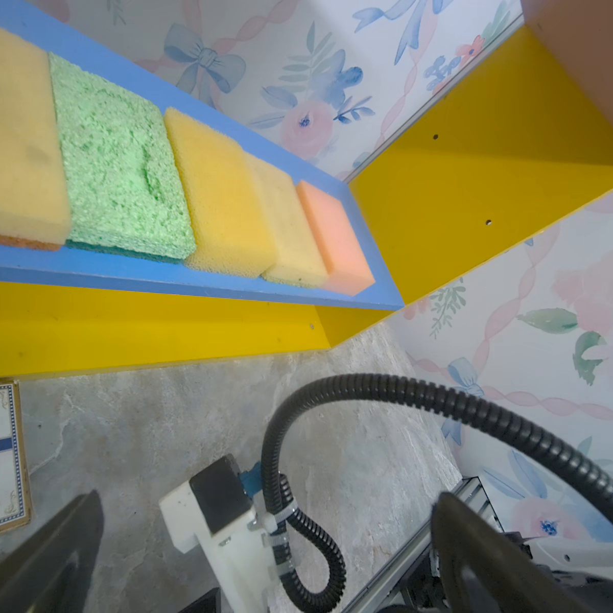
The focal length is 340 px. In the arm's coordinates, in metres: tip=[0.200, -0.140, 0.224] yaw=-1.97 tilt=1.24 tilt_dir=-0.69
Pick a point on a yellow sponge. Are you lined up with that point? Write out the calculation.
Yellow sponge: at (234, 250)
Spot straight below the gripper: (50, 568)
Gap right in the picture ≈ 0.017 m
Gap up in the picture ≈ 0.153 m
Picture right, in the arm's axes = (cos(yaw), sin(yaw)) = (cos(-1.97), sin(-1.97)) = (-0.389, -0.921)
Picture up, in the arm's axes = (-sin(yaw), cos(yaw)) = (0.921, -0.389)
Move = gap right × picture right + gap up × picture up = 0.017 × (-0.389, -0.921) + 0.153 × (0.921, -0.389) = (0.134, -0.075) m
New position = tip + move = (0.200, -0.140) + (0.134, -0.075) = (0.334, -0.215) m
Distance to move = √(0.134² + (-0.075)²) = 0.154 m
Lined up (within 0.02 m)? 0.154 ≥ 0.02, so no
